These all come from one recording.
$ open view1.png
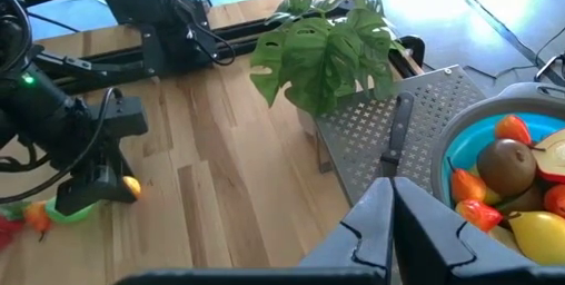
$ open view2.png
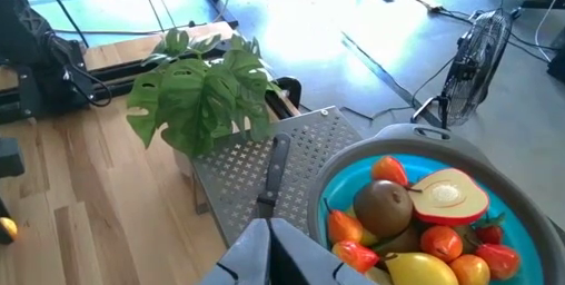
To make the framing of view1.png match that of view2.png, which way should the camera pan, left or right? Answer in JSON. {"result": "right"}
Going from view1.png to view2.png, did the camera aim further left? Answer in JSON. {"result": "no"}
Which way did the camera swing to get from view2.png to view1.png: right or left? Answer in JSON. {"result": "left"}
